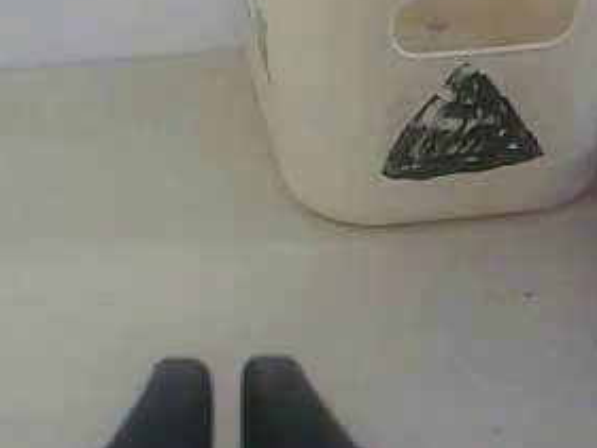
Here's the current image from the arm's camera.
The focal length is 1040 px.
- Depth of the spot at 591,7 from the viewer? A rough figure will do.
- Maybe 44 centimetres.
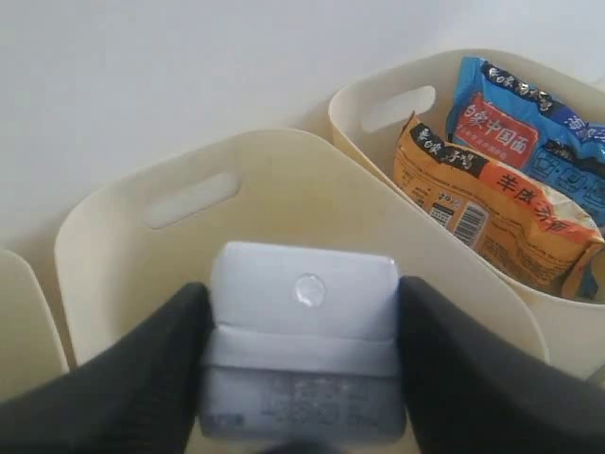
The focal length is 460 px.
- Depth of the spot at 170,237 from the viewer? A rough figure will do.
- Maybe 34 centimetres.
